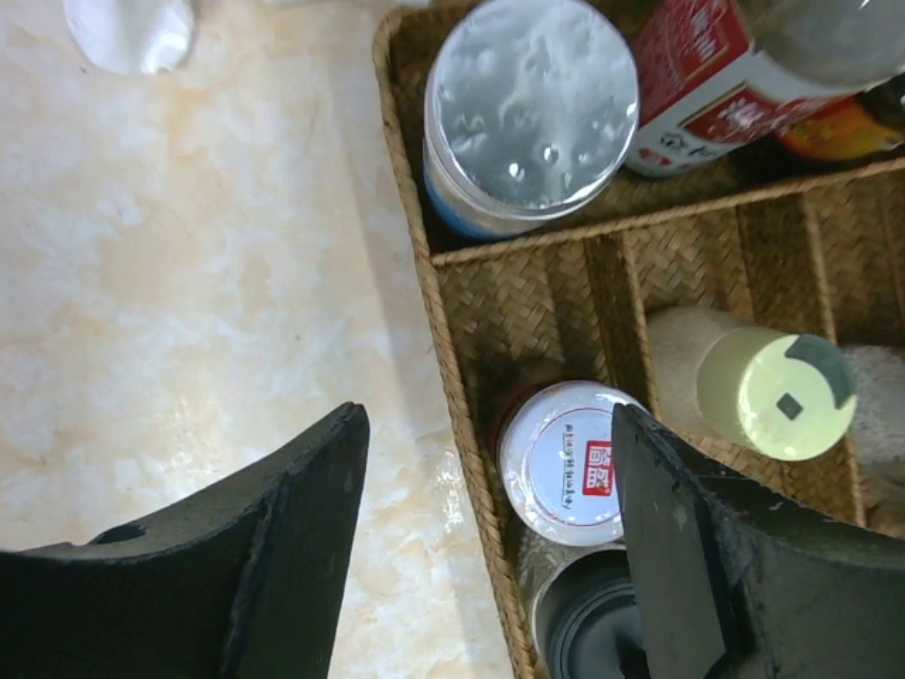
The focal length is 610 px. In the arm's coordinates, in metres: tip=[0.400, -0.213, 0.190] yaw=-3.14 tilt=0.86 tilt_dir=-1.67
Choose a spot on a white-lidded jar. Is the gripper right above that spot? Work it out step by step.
White-lidded jar: pixel (555, 442)
Where the gripper would land: (459, 383)
Gap right in the image ~ 0.033 m
Gap up in the image ~ -0.018 m
Image right, in the arm's axes = (cos(yaw), sin(yaw)) = (cos(-3.14), sin(-3.14)) = (-1.000, -0.002)
Image up, in the arm's axes = (-sin(yaw), cos(yaw)) = (0.002, -1.000)
Move = gap right * image right + gap up * image up = 0.033 * (-1.000, -0.002) + (-0.018) * (0.002, -1.000) = (-0.033, 0.018) m
New position = tip + move = (0.400, -0.213) + (-0.033, 0.018) = (0.367, -0.195) m
Distance to move = sqrt((-0.033)**2 + 0.018**2) = 0.038 m
Lined up (within 0.02 m)? 0.038 >= 0.02, so no
